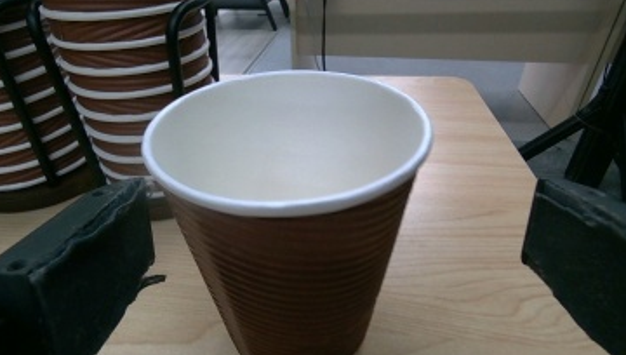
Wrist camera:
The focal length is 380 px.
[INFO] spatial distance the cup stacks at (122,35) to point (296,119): 107mm.
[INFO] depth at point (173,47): 194mm.
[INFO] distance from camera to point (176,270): 210mm.
